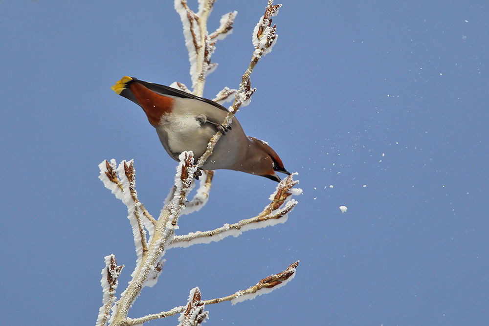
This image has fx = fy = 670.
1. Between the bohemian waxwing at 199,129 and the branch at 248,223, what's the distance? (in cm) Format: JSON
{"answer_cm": 9.7}
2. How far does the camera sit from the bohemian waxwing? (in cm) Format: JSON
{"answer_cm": 62.1}
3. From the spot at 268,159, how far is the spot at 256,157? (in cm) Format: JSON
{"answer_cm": 1.9}
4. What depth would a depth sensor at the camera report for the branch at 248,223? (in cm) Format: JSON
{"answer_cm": 61.0}
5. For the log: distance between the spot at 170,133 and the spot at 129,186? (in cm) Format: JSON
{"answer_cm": 9.1}
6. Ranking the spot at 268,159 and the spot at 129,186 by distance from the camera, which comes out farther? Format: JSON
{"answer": "spot at 268,159"}
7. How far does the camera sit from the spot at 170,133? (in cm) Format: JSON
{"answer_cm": 62.7}
